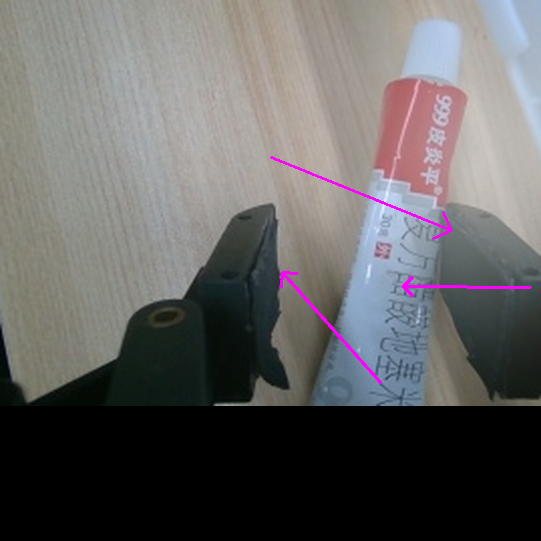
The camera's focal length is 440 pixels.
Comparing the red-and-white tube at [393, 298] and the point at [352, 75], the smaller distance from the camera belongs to the red-and-white tube at [393, 298].
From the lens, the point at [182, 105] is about 13.1 cm away.
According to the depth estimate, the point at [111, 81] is 13.5 cm from the camera.
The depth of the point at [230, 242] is 8.2 cm.
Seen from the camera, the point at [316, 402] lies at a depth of 10.4 cm.
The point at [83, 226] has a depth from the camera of 13.0 cm.
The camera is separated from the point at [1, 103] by 13.8 cm.
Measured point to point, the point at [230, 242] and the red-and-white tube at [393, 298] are 4.4 cm apart.
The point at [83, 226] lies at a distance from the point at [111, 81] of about 4.3 cm.
